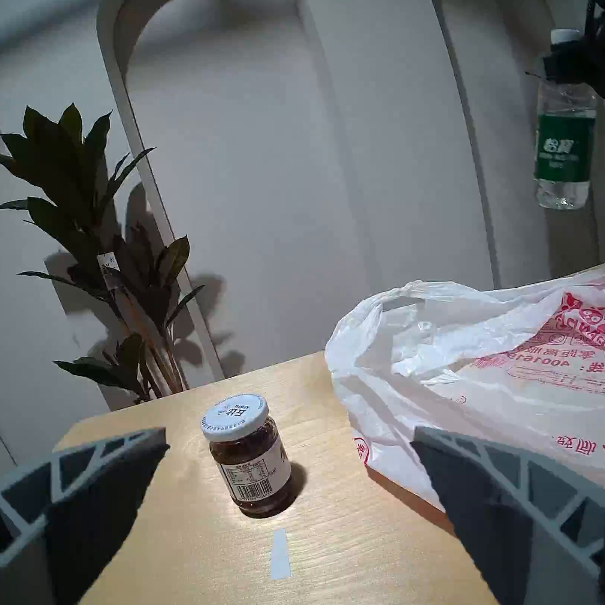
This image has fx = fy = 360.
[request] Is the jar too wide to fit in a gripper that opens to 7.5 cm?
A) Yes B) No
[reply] B
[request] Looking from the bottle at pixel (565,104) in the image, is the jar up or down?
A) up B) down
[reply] B
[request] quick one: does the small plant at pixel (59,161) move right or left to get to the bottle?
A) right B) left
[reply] A
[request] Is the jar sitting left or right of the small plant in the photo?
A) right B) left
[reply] A
